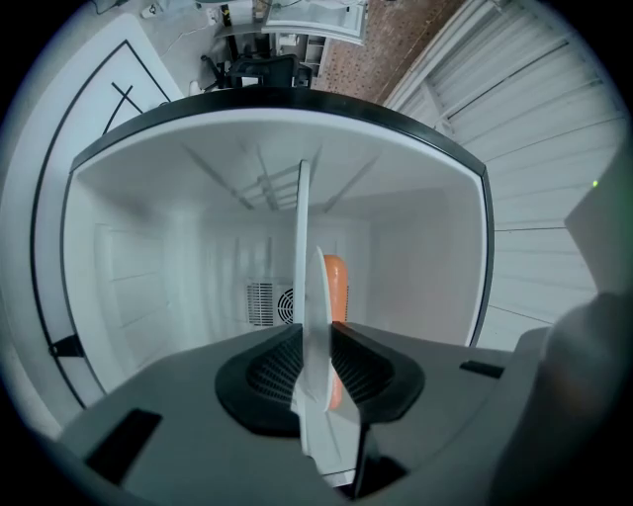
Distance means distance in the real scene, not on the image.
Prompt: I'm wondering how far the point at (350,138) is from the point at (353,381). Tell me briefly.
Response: Somewhere around 14.7 cm.

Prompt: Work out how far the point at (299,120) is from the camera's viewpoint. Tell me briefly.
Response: The camera is 6.6 cm from the point at (299,120).

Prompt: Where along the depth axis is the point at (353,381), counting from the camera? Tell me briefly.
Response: About 6.9 cm from the camera.

